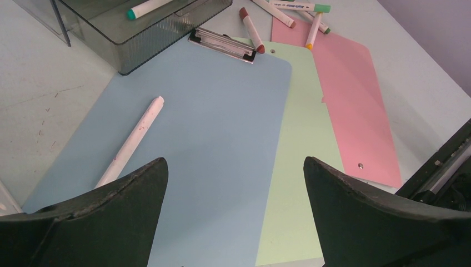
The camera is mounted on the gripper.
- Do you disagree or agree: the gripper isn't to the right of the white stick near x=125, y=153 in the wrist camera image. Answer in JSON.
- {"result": "disagree"}
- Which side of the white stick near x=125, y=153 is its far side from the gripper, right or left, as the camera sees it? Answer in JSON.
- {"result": "left"}
